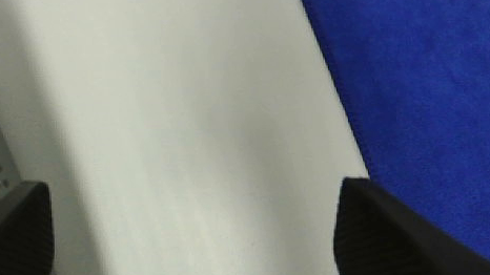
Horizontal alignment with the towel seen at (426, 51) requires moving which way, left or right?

Right

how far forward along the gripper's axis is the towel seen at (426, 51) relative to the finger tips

About 22.1 cm

